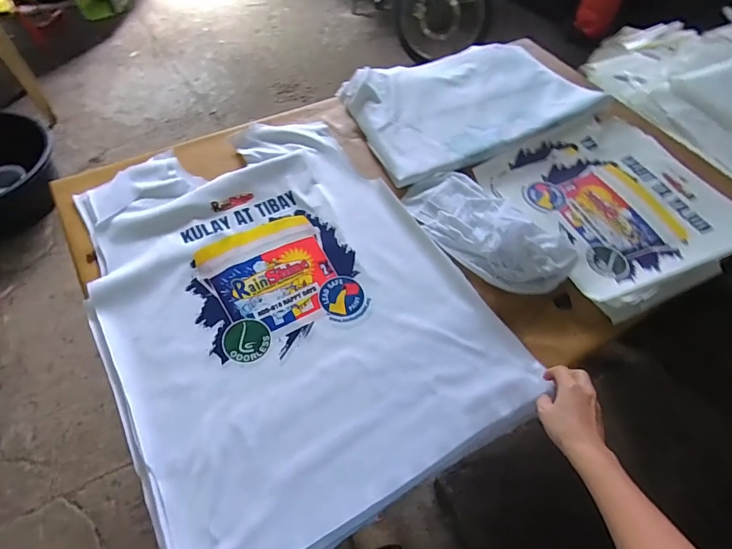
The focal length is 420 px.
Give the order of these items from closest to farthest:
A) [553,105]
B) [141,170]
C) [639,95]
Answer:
1. [141,170]
2. [553,105]
3. [639,95]

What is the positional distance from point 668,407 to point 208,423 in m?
1.37

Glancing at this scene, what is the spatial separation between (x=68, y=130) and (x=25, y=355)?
1135mm

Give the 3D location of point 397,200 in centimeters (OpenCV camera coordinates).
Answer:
(6.1, -14.0, 79.3)

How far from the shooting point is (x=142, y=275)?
2.182 ft

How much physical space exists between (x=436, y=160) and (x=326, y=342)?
44.6cm

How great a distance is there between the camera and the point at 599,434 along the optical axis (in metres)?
0.49

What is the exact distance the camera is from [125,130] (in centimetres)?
202.2

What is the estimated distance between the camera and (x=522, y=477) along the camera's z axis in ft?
3.52

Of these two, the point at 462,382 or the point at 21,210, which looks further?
the point at 21,210

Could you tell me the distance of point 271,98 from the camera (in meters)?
2.27

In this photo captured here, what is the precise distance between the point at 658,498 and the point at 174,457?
1.49 m

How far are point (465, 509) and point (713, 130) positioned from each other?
43.42 inches

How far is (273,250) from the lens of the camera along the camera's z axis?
726mm

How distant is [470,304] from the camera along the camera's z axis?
0.69 meters

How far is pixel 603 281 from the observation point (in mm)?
708

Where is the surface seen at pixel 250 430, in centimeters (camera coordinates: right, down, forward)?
(-15.7, 21.2, 56.6)

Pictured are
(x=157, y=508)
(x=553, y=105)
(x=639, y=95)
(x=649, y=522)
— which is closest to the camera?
(x=649, y=522)

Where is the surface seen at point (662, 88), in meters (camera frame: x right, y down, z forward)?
(0.737, -0.462, 1.038)

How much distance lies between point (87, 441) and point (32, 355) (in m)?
0.39

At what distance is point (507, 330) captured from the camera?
2.175ft

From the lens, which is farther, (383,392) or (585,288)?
(585,288)

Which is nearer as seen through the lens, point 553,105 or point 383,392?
point 383,392
